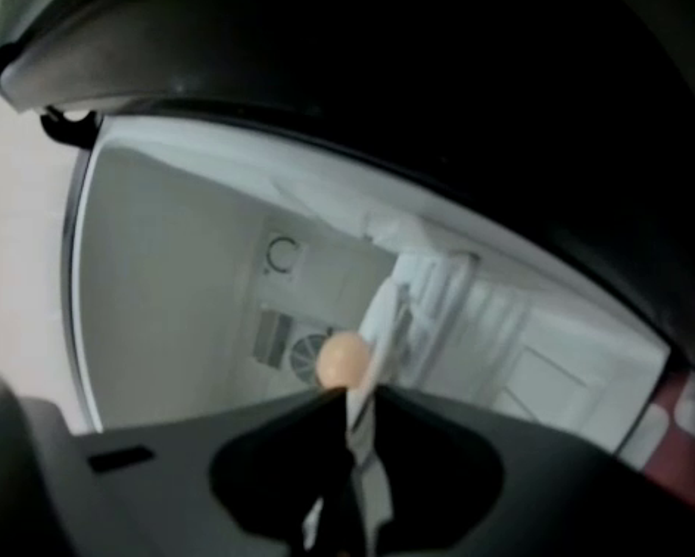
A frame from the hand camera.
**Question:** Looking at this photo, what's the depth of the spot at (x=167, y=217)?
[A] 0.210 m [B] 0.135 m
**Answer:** B

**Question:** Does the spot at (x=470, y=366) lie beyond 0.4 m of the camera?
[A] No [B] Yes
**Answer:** A

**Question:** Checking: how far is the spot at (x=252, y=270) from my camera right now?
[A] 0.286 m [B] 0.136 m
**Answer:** A

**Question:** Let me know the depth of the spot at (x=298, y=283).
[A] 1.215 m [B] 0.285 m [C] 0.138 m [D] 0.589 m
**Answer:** B

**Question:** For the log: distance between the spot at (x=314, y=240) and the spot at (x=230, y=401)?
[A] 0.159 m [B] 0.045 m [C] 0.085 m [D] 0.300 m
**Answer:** D

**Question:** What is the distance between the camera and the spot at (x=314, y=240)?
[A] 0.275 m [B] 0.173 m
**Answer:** A

